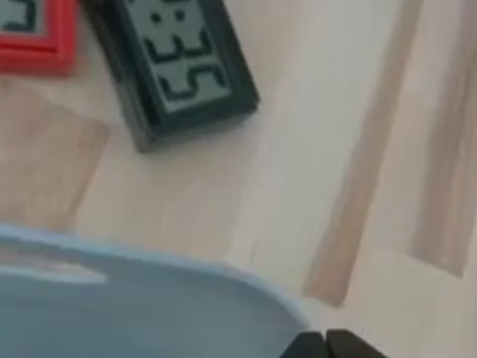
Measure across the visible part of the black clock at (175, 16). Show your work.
Physical size ≈ 3.9 cm
Edges: (100, 44), (221, 0)
Size in the image = √((221 − 100)² + (44 − 0)²) = 129 px
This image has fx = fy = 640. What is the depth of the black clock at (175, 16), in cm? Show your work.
Depth = focal length × physical size ÷ size in the image = 640 × 3.9 ÷ 129 = 19.3 cm
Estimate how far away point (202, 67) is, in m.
0.186
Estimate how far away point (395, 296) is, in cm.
21.8
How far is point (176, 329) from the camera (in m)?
0.185
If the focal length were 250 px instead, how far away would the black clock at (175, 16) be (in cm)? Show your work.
Depth = focal length × physical size ÷ size in the image = 250 × 3.9 ÷ 129 = 7.6 cm
